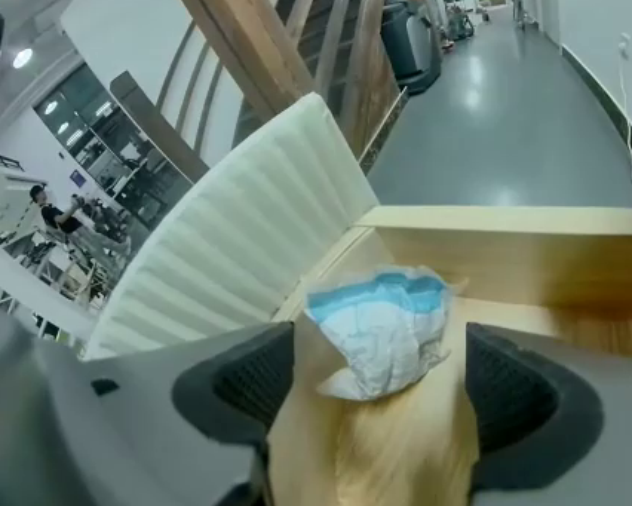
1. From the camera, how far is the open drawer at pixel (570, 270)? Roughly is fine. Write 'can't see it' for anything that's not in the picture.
67 millimetres
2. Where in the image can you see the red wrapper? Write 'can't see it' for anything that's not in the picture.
can't see it
